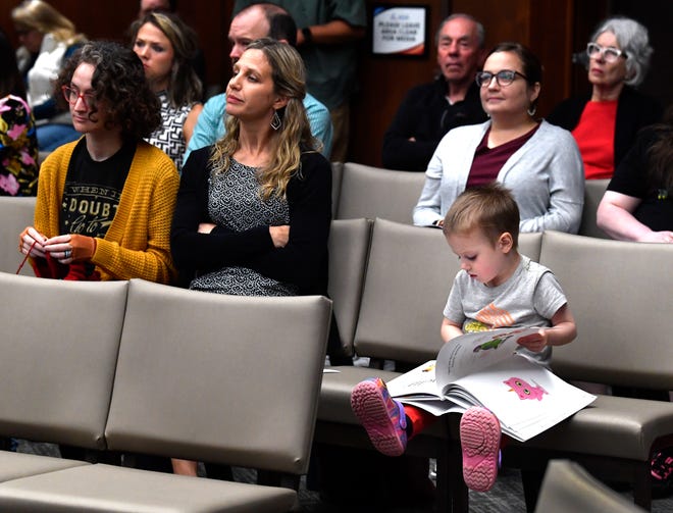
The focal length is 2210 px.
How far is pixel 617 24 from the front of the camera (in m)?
9.22

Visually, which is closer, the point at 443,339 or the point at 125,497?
the point at 125,497

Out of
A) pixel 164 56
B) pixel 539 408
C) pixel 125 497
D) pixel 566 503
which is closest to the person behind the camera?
pixel 566 503

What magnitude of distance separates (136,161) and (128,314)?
1.54 metres

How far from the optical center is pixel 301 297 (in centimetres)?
518

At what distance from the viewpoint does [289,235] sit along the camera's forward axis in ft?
21.7

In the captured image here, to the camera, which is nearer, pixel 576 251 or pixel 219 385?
pixel 219 385

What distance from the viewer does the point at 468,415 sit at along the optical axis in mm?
5353

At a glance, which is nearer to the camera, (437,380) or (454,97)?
(437,380)

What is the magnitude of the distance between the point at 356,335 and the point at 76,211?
95cm

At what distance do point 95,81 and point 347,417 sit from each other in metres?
1.55

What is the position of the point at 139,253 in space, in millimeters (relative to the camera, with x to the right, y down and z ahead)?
(-602, -9, 6746)

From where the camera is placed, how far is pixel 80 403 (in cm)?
540

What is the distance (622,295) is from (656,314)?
134mm

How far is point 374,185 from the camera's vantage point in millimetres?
8542

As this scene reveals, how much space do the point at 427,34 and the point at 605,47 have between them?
293 cm

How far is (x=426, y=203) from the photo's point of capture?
786cm

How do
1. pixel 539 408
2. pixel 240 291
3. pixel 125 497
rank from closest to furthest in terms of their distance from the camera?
pixel 125 497 → pixel 539 408 → pixel 240 291

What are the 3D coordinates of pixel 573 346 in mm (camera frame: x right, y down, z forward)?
(690, 261, 6439)

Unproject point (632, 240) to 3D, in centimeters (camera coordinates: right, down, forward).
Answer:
(97, -5, 725)

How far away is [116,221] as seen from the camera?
6.79 m

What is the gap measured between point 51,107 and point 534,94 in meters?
4.98

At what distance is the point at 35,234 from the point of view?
6689 millimetres
